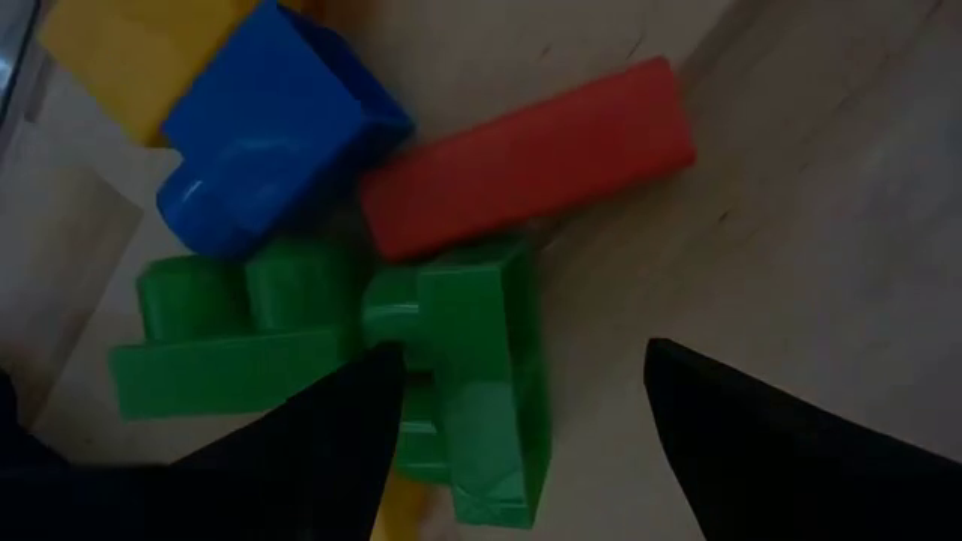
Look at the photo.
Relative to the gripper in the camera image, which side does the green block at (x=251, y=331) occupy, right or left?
Left.
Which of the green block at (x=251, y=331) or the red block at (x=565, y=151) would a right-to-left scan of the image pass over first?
The red block.
